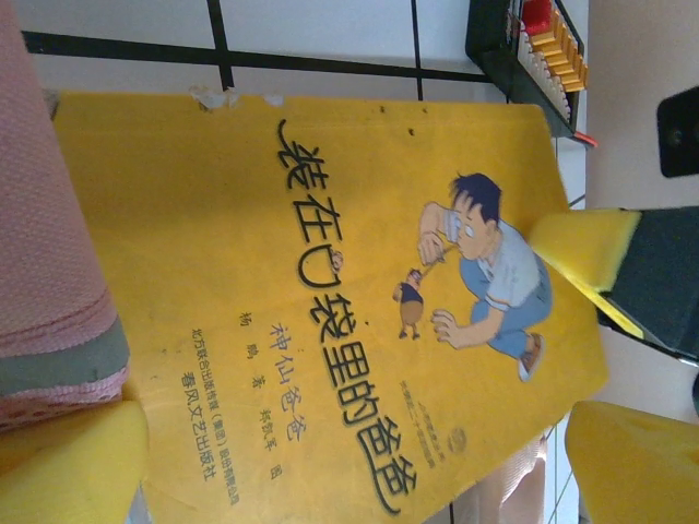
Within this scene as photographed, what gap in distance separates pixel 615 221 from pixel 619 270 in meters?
0.019

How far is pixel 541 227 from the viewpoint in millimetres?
185

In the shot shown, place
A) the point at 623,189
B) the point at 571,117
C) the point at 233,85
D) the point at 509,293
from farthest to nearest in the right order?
the point at 623,189 > the point at 571,117 > the point at 509,293 > the point at 233,85

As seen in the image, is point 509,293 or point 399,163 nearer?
point 399,163

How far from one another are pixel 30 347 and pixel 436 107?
0.149 m

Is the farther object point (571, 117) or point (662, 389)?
point (662, 389)

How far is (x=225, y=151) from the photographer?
4.27 inches

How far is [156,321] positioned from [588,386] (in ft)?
0.636

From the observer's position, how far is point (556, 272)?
0.193 m

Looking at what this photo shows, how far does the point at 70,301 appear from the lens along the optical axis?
74 mm

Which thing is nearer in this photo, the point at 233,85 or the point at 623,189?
the point at 233,85

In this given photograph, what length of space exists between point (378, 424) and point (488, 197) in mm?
102

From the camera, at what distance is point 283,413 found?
0.117 meters

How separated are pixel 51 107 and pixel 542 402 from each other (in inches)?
7.73

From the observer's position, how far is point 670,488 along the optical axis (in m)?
0.067

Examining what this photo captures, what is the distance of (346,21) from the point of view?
0.493ft

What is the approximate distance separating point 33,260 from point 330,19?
0.395 feet

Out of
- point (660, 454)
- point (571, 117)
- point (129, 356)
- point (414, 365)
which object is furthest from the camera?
point (571, 117)

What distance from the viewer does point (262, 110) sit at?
0.116 meters

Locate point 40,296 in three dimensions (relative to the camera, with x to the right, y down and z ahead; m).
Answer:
(-0.050, 0.005, 0.070)

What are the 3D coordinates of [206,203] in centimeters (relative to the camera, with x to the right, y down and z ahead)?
(-3.4, -1.5, 10.3)

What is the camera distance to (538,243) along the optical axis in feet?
0.604

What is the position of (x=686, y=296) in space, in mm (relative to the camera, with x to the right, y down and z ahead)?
(127, 12, 160)
